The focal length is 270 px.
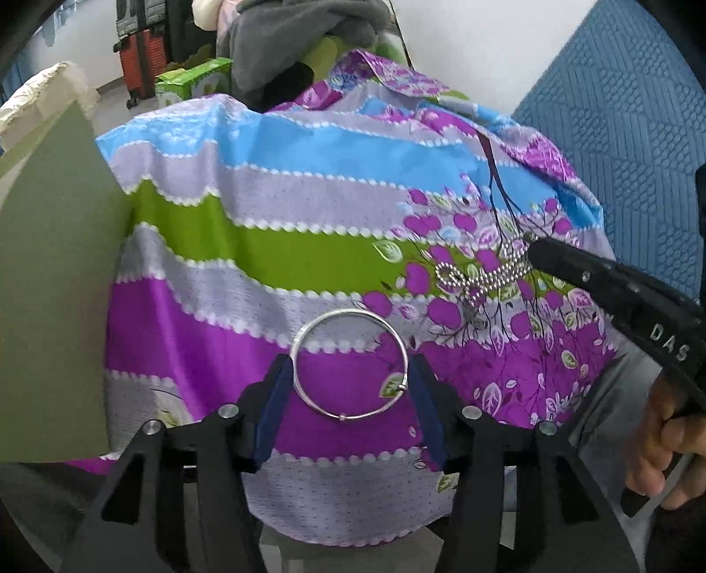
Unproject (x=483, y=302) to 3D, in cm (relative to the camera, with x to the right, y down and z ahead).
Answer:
(10.1, 0.9, 18.6)

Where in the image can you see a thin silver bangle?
[349,312]

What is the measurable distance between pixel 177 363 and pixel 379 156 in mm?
227

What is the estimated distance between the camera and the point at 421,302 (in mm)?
174

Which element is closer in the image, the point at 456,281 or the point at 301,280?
the point at 301,280

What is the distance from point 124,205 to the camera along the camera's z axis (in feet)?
0.45

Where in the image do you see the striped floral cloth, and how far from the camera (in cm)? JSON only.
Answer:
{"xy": [265, 247], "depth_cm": 16.3}

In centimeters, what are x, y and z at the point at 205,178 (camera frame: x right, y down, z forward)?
(-9.9, -7.8, 15.6)

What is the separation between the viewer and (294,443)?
119 millimetres

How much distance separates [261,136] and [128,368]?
20.3cm

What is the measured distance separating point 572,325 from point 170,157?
408mm

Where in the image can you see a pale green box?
(53, 265)

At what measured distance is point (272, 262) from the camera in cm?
16.0

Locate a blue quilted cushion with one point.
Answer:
(618, 132)

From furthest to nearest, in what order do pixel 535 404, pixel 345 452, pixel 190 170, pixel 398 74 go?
pixel 398 74, pixel 190 170, pixel 535 404, pixel 345 452

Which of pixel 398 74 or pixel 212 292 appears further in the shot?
pixel 398 74

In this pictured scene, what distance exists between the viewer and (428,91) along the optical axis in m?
0.36

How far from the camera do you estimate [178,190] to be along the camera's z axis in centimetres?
16.7

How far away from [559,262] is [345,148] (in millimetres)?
197

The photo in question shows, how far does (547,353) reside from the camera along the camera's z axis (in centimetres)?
18.3

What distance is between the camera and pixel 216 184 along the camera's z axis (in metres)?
0.16
